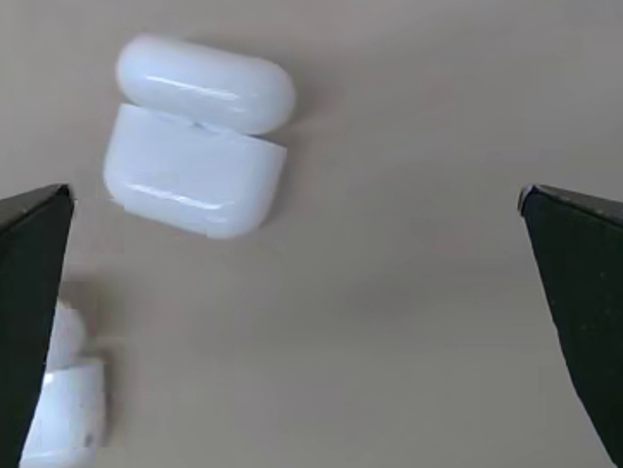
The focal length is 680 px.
Any idea how far pixel (192,418) is from pixel (591,256) (cm)? 14.1cm.
Work out which of pixel (87,323) and pixel (560,230) is closer to the camera. Pixel (560,230).
Could you work out the distance between pixel (560,230) and pixel (182,56) (cm)? 11.5cm.
what depth is pixel (192,418) at
Use cm. 20.1cm.
What is the depth value of pixel (140,413) (cm)? 20.4cm.
Give me the range from the camera to pixel (182,56). Use cm. 17.7cm.
Depth estimate for pixel (328,33), please. Use cm. 19.5cm.
Need depth of pixel (591,256) from the camera. Use cm. 9.0cm.
